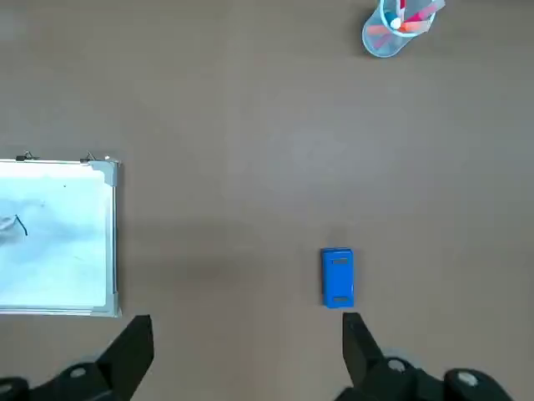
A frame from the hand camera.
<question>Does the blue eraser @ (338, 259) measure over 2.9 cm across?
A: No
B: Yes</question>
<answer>B</answer>
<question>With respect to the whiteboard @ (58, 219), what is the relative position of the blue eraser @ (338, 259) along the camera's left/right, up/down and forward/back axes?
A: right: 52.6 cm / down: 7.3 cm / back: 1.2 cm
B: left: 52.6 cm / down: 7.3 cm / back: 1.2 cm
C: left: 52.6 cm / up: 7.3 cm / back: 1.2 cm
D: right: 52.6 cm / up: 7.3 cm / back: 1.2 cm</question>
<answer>A</answer>
